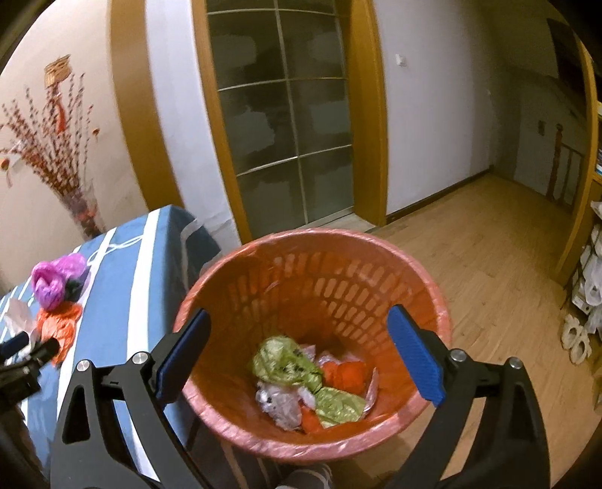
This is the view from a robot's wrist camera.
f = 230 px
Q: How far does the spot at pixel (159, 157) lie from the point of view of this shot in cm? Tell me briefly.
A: Approximately 75.9 cm.
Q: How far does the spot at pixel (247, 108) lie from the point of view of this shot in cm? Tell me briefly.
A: Approximately 110.3 cm.
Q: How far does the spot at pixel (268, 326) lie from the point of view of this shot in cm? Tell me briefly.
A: Approximately 36.2 cm.
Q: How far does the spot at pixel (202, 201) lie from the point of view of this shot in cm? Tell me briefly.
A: Approximately 96.0 cm.
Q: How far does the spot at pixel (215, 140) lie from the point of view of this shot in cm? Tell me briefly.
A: Approximately 85.1 cm.
